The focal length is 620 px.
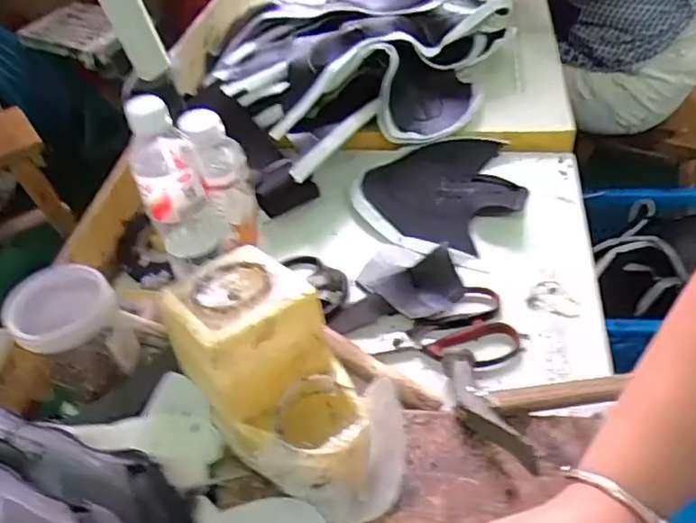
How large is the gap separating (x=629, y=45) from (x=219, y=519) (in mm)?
1076

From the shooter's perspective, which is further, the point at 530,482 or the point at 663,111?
the point at 663,111

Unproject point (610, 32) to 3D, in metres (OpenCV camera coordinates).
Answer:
(0.482, -0.419, 1.135)

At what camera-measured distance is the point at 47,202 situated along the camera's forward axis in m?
1.455

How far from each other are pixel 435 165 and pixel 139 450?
1.632 feet

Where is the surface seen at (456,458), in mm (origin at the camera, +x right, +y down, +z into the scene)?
(87, 158, 497)

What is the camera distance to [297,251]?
726 millimetres

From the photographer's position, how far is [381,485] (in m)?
0.471

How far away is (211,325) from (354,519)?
0.591 ft

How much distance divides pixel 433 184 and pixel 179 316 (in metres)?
0.404

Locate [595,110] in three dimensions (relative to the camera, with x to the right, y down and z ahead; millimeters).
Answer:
(479, -292, 1198)

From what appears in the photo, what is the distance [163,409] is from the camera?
544 mm

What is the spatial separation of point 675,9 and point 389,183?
0.674 meters

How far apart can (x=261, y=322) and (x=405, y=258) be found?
0.257 m

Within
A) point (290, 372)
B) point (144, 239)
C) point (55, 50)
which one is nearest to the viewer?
point (290, 372)

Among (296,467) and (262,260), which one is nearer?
(296,467)

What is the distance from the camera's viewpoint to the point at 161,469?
48.5 cm

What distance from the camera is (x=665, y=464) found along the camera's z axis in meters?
0.314

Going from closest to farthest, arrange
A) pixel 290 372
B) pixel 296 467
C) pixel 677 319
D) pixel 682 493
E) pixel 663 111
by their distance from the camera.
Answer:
pixel 682 493 → pixel 677 319 → pixel 296 467 → pixel 290 372 → pixel 663 111

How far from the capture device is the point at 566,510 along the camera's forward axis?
0.310 metres

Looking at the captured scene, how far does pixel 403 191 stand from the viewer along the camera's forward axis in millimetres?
771

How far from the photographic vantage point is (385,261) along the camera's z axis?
684 millimetres

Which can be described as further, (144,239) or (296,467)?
(144,239)
